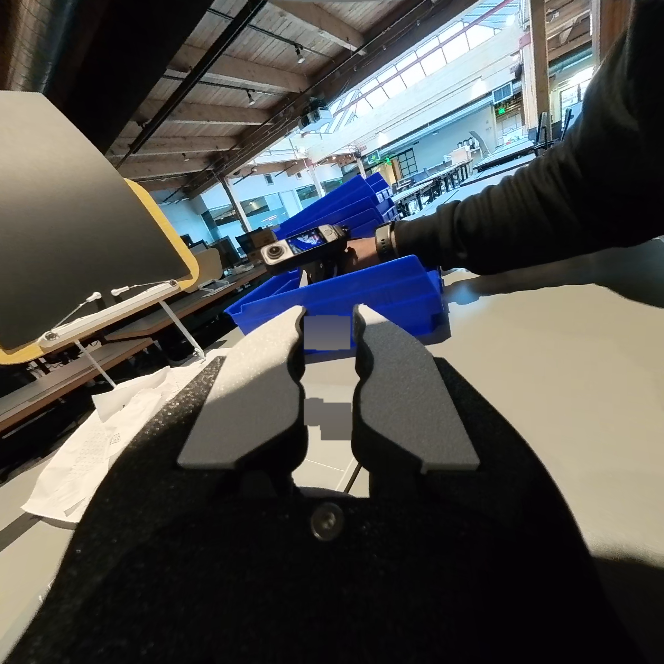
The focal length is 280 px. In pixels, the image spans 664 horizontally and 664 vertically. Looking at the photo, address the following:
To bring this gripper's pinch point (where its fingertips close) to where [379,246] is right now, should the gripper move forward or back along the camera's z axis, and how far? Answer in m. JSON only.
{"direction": "forward", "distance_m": 0.257}

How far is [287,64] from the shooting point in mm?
4889

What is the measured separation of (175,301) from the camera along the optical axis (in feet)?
7.424

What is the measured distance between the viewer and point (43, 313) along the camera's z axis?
41.2 centimetres

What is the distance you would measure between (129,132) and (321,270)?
620.1cm

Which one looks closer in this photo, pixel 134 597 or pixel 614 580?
pixel 134 597

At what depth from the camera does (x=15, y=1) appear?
70.65 inches

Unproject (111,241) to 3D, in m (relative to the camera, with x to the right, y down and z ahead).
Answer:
(-0.387, -0.160, 0.489)

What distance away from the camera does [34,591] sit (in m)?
0.215

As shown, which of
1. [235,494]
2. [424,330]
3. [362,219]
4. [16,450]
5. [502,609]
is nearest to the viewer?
[502,609]

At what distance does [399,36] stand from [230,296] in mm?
5676

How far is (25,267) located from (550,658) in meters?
0.628

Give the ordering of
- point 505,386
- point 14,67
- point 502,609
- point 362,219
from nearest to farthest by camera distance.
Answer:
point 502,609, point 505,386, point 362,219, point 14,67

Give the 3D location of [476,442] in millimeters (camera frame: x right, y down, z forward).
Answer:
(35, 26, 67)

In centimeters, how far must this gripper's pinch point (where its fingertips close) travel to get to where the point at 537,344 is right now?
22.4

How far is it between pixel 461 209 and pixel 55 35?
3226 millimetres

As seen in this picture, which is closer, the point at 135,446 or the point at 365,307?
the point at 135,446

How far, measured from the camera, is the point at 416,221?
15.10 inches

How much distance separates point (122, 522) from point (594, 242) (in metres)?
0.412

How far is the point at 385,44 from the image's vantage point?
188.24 inches

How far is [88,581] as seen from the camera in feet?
0.148

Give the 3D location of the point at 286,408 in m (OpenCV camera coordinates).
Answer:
(-0.012, 0.021, 0.075)

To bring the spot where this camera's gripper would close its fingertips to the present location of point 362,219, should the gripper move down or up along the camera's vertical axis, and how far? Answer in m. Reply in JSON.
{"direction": "up", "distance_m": 0.255}

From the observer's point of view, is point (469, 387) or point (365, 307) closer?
point (469, 387)

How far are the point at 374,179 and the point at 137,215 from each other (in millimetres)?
560

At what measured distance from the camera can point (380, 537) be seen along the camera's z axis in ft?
0.154

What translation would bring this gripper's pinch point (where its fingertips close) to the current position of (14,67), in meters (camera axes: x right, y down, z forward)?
(-2.426, -2.007, 1.986)
